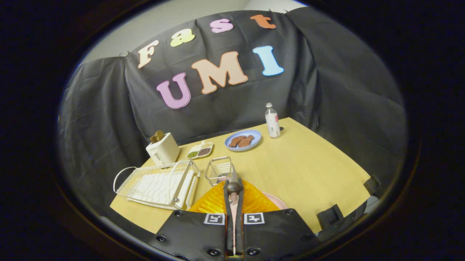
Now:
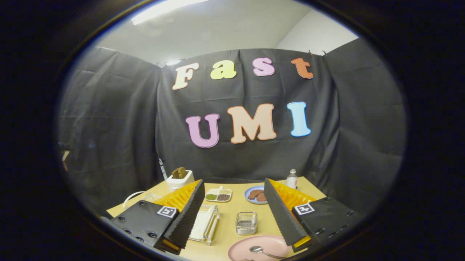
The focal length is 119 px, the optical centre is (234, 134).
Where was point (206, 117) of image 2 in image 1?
[174, 79]
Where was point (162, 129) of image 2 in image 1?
[138, 105]
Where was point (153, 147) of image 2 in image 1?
[136, 126]
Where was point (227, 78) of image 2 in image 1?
[186, 42]
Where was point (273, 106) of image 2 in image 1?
[237, 52]
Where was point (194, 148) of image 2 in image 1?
[170, 112]
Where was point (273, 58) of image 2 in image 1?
[230, 17]
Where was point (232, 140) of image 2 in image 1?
[203, 91]
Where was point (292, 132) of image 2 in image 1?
[264, 72]
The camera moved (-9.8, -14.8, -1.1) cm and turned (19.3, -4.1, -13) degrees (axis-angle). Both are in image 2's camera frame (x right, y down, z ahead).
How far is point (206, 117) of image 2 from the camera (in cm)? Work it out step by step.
Match in image 1: (174, 79)
Lens distortion: too large to triangulate
Depth by eye ≈ 94.4 cm
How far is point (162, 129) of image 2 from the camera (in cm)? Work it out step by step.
Match in image 1: (138, 105)
Lens distortion: too large to triangulate
Depth by eye ≈ 102.9 cm
